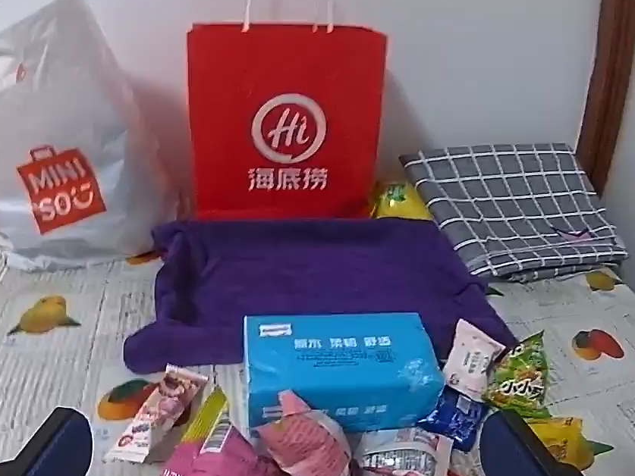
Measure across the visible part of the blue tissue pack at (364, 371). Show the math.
Actual size ≈ 15.2 cm
Opposite edges: (245, 374), (440, 370)
Apparent size = √((440 − 245)² + (374 − 370)²) = 195 px
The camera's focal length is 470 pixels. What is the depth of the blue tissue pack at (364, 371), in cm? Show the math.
Depth = focal length × actual size / apparent size = 470 × 15.2 / 195 = 36.6 cm
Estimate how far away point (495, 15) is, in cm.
58.7
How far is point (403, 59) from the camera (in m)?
0.61
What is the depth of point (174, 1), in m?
0.52
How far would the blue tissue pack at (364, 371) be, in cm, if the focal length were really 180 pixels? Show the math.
Depth = focal length × actual size / apparent size = 180 × 15.2 / 195 = 14.0 cm
